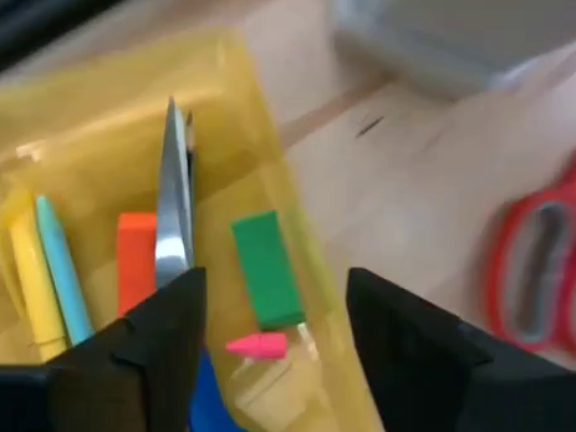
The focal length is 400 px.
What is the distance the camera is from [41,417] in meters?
0.033

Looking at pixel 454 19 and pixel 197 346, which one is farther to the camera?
pixel 454 19

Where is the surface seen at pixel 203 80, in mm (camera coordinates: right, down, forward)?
(-38, -60, 176)

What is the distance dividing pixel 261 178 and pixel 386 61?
7.6cm

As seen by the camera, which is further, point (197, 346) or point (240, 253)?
point (240, 253)

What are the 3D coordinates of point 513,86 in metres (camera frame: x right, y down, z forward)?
(0.106, -0.061, 0.201)

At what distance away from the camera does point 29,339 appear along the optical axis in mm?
157

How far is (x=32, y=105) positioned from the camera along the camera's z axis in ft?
0.516

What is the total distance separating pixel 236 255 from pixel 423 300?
9.8 cm

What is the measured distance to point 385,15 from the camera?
15.3 cm

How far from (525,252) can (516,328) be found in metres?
0.035

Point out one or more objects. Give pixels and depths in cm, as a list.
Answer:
- yellow marker (34, 270): 14.7 cm
- orange block (136, 259): 15.4 cm
- teal marker (64, 270): 15.0 cm
- blade (176, 244): 15.0 cm
- green block (264, 267): 16.6 cm

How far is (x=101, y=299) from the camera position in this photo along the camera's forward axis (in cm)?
16.2

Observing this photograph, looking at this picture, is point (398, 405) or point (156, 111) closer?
point (398, 405)

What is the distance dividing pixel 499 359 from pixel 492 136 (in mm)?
158

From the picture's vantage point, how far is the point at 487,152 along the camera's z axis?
197 mm

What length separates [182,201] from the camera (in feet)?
0.503

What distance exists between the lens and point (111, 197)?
165 mm
